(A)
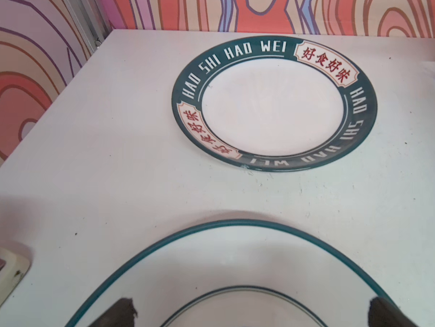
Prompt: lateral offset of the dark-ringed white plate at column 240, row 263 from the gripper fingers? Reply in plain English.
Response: Looks like 0.006 metres to the left.

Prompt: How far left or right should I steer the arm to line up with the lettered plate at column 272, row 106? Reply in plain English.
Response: Close to 0.026 metres to the right.

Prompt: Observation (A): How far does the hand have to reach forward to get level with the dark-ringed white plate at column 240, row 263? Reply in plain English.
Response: The dark-ringed white plate at column 240, row 263 is 0.058 metres ahead.

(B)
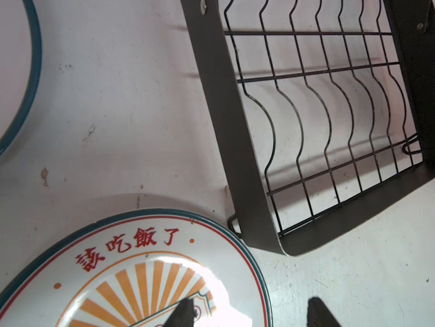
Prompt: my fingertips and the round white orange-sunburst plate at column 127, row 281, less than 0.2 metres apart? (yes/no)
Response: Yes

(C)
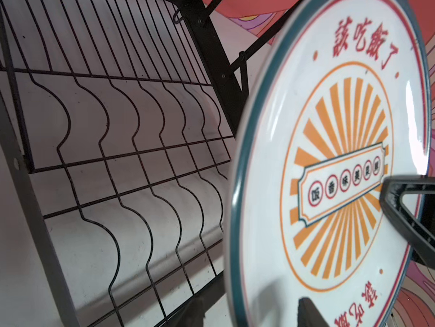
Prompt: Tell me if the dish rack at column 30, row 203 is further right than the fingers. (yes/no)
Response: No

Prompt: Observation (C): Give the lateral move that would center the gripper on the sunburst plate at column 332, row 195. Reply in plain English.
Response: Estimate: 0.044 metres to the right.

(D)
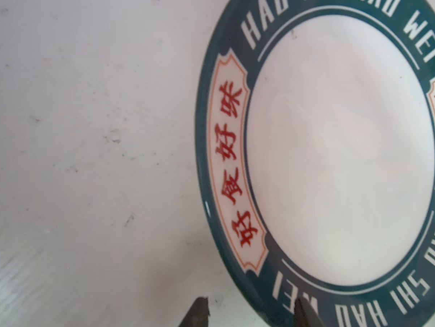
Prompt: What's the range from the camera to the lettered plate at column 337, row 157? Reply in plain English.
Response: 0.147 metres from the camera.

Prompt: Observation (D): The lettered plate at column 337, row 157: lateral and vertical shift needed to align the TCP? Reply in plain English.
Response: Shift it 0.054 metres to the right and 0.031 metres up.

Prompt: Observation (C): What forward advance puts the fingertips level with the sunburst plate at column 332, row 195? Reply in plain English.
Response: Looks like 0.047 metres.

